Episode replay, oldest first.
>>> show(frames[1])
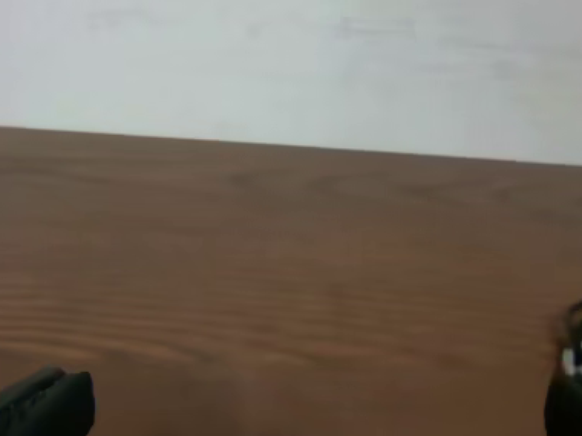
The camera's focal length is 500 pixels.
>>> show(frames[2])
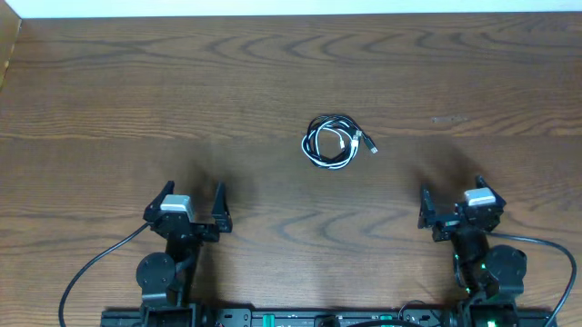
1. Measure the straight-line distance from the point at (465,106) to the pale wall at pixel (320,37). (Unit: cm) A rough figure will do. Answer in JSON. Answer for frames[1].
{"result_cm": 20}
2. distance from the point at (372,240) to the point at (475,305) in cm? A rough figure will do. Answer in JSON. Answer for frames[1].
{"result_cm": 11}
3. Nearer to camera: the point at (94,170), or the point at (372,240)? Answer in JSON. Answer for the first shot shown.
{"result": "point at (372,240)"}
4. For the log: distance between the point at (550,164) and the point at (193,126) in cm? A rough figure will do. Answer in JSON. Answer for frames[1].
{"result_cm": 46}
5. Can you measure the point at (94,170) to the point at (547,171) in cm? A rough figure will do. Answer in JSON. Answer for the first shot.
{"result_cm": 54}
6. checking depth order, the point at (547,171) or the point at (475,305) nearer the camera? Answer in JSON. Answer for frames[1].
{"result": "point at (475,305)"}
